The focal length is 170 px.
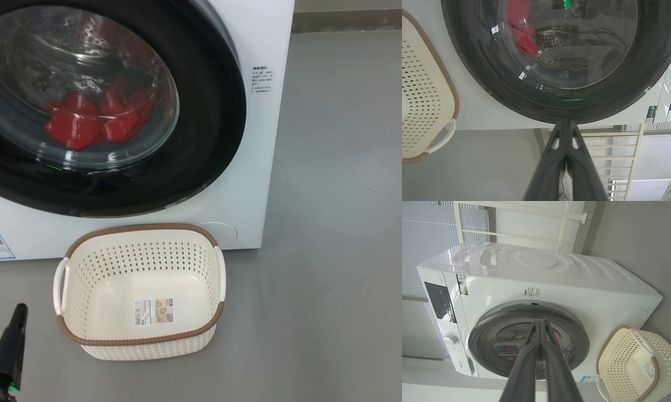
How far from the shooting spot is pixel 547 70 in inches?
18.35

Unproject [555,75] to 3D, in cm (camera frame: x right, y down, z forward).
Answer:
(5.0, -6.6, 45.8)

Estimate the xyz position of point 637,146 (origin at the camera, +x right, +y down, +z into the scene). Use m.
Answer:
(0.933, 0.440, 1.481)

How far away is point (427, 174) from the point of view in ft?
1.89

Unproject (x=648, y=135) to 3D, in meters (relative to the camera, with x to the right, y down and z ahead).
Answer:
(1.111, 0.352, 1.548)

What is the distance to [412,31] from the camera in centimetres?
41.6

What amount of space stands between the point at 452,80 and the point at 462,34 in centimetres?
16.1

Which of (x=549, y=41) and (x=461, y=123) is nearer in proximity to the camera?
(x=549, y=41)

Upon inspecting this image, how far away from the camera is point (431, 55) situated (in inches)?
17.99

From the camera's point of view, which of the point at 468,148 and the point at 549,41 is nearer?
the point at 549,41

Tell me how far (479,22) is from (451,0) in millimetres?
58

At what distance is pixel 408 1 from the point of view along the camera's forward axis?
1.312 feet

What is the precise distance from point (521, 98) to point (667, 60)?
34.7 centimetres

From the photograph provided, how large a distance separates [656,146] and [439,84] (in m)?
1.96

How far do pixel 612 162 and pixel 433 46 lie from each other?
175.6 cm

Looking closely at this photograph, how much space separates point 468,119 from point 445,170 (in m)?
0.20

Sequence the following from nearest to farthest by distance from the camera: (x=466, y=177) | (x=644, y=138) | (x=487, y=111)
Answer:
(x=487, y=111) → (x=466, y=177) → (x=644, y=138)

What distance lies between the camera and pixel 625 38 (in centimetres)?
35.2

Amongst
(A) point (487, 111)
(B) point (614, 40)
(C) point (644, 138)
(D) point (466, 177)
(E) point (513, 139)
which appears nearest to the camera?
(B) point (614, 40)

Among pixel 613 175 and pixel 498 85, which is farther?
pixel 613 175

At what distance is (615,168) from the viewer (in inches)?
65.89

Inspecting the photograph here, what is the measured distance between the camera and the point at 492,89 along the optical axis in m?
0.45

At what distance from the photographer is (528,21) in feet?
1.43
